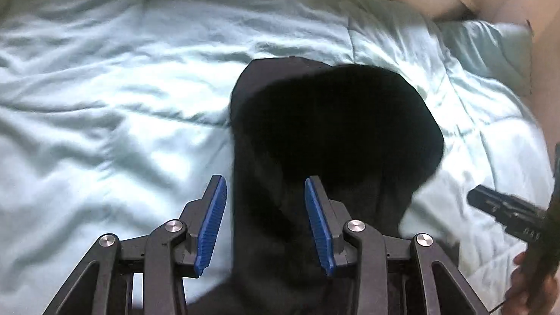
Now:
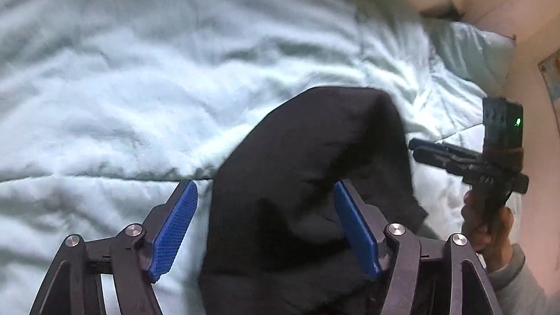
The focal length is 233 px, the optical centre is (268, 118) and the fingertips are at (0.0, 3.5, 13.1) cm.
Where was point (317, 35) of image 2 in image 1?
[304, 41]
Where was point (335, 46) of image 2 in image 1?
[323, 49]
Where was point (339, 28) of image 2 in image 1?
[328, 35]
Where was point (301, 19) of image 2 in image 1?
[290, 30]
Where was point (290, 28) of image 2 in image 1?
[279, 37]
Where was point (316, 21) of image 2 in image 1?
[304, 31]
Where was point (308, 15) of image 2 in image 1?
[296, 27]
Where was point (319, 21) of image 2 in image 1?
[307, 31]
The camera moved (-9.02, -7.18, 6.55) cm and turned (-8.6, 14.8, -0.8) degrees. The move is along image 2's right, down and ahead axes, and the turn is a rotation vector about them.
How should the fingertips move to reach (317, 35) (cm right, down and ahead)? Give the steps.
In image 1: (304, 41)
Lens distortion: small
Without the rotation = (304, 41) rotated by (8.6, -14.8, 0.8) degrees = (245, 1)
Parallax in x = 245 − 317 = -72 px
Pixels from centre = 245 − 268 = -23 px
Depth = (focal length × move right − pixels from centre × move ahead) ÷ parallax = (233 × (-9.02) − (-23) × 6.55) ÷ (-72) = (-2101.66 − (-150.65)) ÷ (-72) = -1951.01 ÷ (-72) = 27.1 cm
Right of the camera ≈ 6.0 cm
Down from the camera ≈ -10.2 cm
From the fingertips = (right, down, depth) − fingertips = (6.0, -10.2, 27.1) − (0.0, 3.5, 13.1) = (6.0, -13.7, 14.0) cm
Between the fingers? no
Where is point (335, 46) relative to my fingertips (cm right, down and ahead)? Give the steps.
In image 1: (323, 49)
Lens distortion: small
Without the rotation = (323, 49) rotated by (8.6, -14.8, 0.8) degrees = (264, 12)
Parallax in x = 264 − 335 = -71 px
Pixels from centre = 264 − 268 = -4 px
Depth = (focal length × move right − pixels from centre × move ahead) ÷ parallax = (233 × (-9.02) − (-4) × 6.55) ÷ (-71) = (-2101.66 − (-26.2)) ÷ (-71) = -2075.46 ÷ (-71) = 29.2 cm
Right of the camera ≈ 9.0 cm
Down from the camera ≈ -9.6 cm
From the fingertips = (right, down, depth) − fingertips = (9.0, -9.6, 29.2) − (0.0, 3.5, 13.1) = (9.0, -13.1, 16.1) cm
Between the fingers? no
